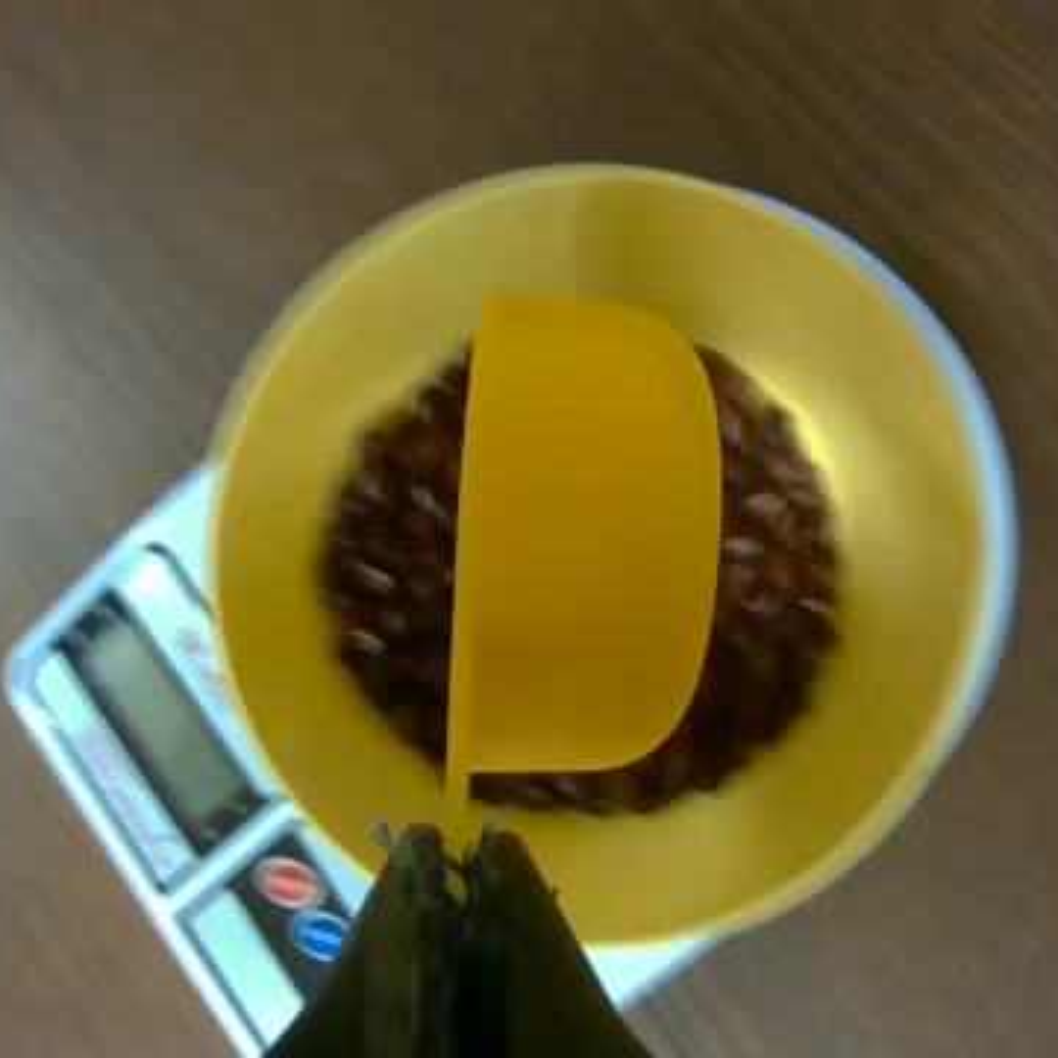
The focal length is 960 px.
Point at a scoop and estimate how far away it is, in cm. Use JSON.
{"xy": [589, 515], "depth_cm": 10.2}
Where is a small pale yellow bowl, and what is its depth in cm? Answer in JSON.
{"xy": [662, 239], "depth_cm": 15.7}
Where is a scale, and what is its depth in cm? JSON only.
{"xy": [251, 894], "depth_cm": 22.2}
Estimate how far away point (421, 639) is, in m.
0.18
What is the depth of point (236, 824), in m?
0.22
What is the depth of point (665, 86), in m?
0.23
